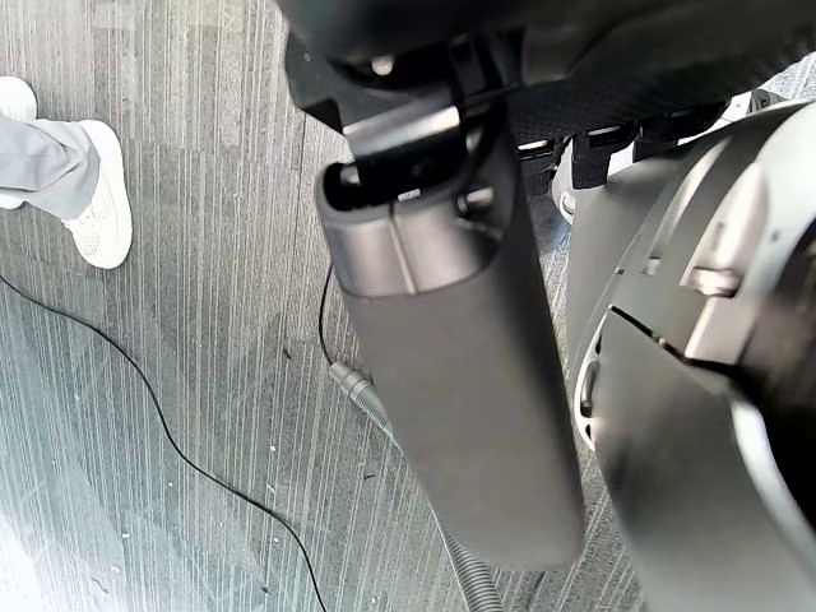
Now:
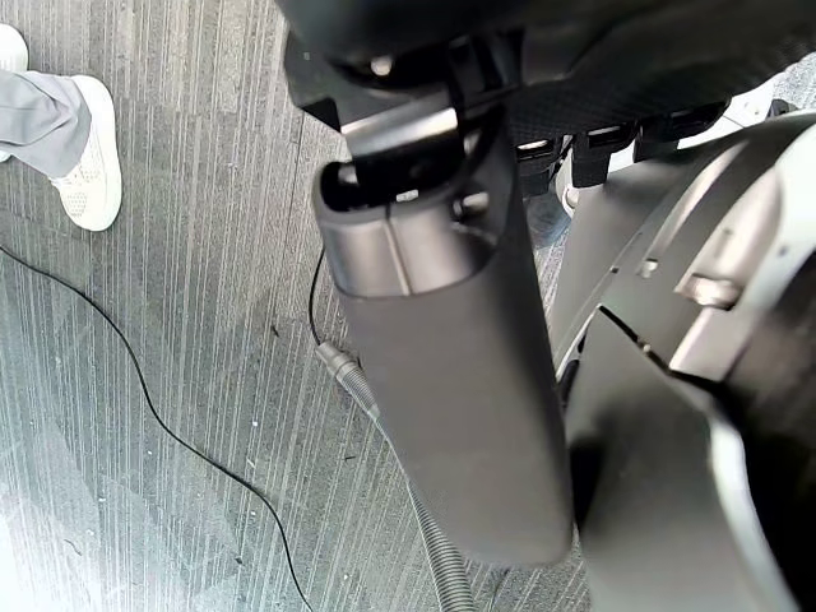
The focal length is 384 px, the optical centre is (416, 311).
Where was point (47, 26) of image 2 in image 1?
[54, 75]
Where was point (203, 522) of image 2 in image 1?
[227, 552]
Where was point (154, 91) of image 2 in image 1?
[159, 130]
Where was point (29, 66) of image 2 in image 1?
[38, 115]
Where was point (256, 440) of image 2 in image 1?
[275, 465]
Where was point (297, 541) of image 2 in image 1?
[322, 565]
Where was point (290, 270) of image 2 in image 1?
[298, 293]
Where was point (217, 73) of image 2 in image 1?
[218, 109]
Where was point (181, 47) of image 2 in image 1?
[182, 87]
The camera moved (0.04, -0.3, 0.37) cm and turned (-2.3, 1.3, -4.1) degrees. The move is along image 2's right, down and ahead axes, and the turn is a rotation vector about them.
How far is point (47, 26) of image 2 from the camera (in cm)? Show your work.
Match in image 1: (54, 75)
Lens distortion: too large to triangulate
Depth by eye: about 63.5 cm
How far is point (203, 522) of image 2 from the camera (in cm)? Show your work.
Match in image 1: (227, 552)
Lens distortion: small
With the camera's turn undone = (227, 552) rotated by (2.3, -1.3, 4.1) degrees = (205, 520)
Disparity in x = 205 - 203 = 2 px, too small to triangulate
Depth by eye: about 82.5 cm
